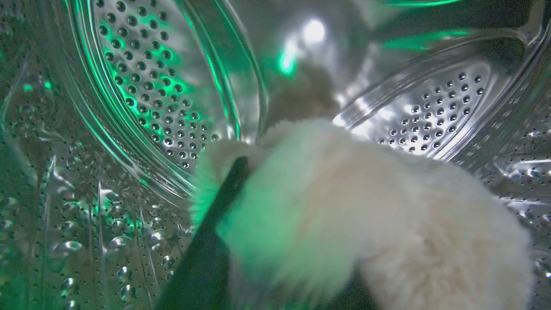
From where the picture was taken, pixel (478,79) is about 24.7 centimeters away.
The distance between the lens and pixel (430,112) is 27.0 centimeters.
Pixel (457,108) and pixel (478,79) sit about 4.1 centimeters from each other.
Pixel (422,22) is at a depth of 21.6 centimeters.
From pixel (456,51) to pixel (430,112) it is 7.5 centimeters.
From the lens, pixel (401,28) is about 21.9 centimeters away.
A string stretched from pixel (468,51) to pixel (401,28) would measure 9.5 centimeters.
